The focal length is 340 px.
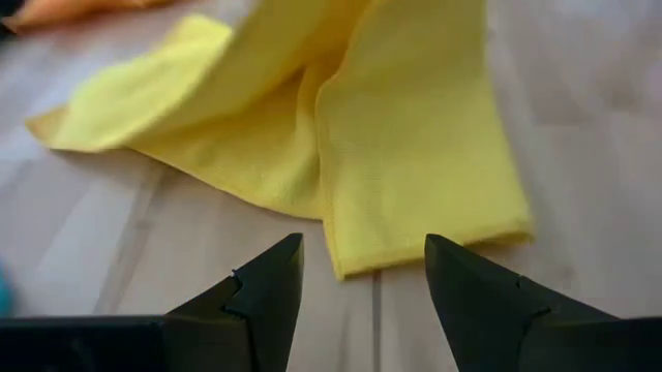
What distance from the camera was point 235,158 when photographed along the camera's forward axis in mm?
193

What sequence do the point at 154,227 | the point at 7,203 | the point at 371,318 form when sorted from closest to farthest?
1. the point at 371,318
2. the point at 154,227
3. the point at 7,203

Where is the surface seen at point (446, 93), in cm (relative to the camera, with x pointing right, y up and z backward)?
(6.2, 5.3, -18.6)

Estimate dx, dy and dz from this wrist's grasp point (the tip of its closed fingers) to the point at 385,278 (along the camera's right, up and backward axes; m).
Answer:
(0.013, -0.021, -0.039)

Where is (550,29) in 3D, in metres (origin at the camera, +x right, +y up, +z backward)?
(0.157, 0.116, -0.240)

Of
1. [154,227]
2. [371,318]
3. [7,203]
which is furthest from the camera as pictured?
[7,203]

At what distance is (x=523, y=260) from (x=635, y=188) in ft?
0.24

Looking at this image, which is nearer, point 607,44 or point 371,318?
point 371,318

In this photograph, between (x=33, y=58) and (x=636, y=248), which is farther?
(x=33, y=58)

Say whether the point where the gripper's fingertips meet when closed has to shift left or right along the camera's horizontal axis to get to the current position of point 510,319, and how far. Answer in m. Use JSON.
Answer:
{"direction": "right", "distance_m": 0.023}

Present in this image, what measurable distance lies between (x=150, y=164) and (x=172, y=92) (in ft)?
0.17

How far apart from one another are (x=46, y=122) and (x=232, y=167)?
154 millimetres

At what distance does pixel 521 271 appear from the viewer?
0.472 ft

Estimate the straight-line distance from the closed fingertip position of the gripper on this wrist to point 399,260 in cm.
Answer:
4.4

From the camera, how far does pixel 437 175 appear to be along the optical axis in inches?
6.56

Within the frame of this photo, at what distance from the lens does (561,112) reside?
0.19m

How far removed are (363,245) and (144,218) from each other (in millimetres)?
122

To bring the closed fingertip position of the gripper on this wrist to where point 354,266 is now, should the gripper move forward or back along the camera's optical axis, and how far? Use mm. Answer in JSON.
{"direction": "forward", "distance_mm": 38}

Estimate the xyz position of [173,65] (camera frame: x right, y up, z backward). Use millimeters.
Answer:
(-112, 86, -231)

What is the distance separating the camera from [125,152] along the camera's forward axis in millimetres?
214

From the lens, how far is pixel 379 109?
184 mm

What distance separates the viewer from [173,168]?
201 millimetres

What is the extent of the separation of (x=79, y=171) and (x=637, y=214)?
1.005 feet

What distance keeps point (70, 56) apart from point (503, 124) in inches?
13.90

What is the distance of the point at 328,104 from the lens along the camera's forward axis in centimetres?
18.4

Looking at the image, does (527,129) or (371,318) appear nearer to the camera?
(371,318)

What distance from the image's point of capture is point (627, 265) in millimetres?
140
